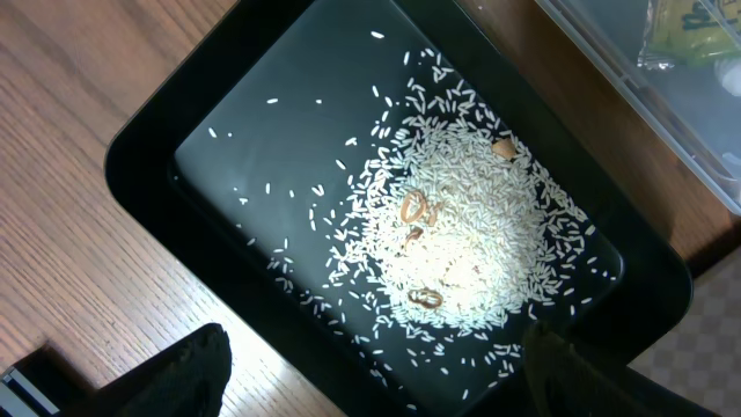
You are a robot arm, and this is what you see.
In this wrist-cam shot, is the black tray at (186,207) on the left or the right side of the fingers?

left

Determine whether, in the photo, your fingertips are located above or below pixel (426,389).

above

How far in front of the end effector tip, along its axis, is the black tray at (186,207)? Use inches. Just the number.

5.2

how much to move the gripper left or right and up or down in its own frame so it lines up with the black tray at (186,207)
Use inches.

left 4.4, down 1.0

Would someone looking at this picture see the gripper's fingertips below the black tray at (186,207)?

yes

